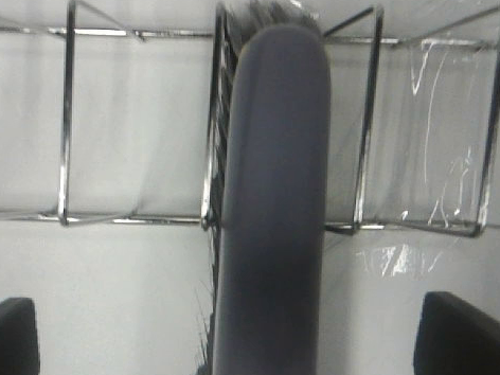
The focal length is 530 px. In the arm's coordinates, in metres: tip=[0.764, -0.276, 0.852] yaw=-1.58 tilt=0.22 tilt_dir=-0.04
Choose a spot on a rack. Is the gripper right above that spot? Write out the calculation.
Rack: at (67, 107)
Spot straight below the gripper: (223, 301)
Error right in the image ≈ -0.069 m
Error up in the image ≈ 0.051 m
Image right, in the arm's axes = (cos(yaw), sin(yaw)) = (cos(-1.58), sin(-1.58)) = (-0.009, -1.000)
Image up, in the arm's axes = (-sin(yaw), cos(yaw)) = (1.000, -0.009)
Move = error right * image right + error up * image up = -0.069 * (-0.009, -1.000) + 0.051 * (1.000, -0.009) = (0.052, 0.069) m
New position = tip + move = (0.764, -0.276) + (0.052, 0.069) = (0.816, -0.207) m
Length of the move = sqrt(0.052^2 + 0.069^2) = 0.086 m
Lined up (within 0.02 m)? 0.086 >= 0.02, so no
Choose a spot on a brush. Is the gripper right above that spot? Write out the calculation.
Brush: at (267, 225)
Spot straight below the gripper: (223, 301)
Error right in the image ≈ 0.012 m
Error up in the image ≈ 0.020 m
Image right, in the arm's axes = (cos(yaw), sin(yaw)) = (cos(-1.58), sin(-1.58)) = (-0.009, -1.000)
Image up, in the arm's axes = (-sin(yaw), cos(yaw)) = (1.000, -0.009)
Move = error right * image right + error up * image up = 0.012 * (-0.009, -1.000) + 0.020 * (1.000, -0.009) = (0.020, -0.012) m
New position = tip + move = (0.764, -0.276) + (0.020, -0.012) = (0.784, -0.288) m
Length of the move = sqrt(0.020^2 + (-0.012)^2) = 0.023 m
Lined up (within 0.02 m)? 0.023 >= 0.02, so no
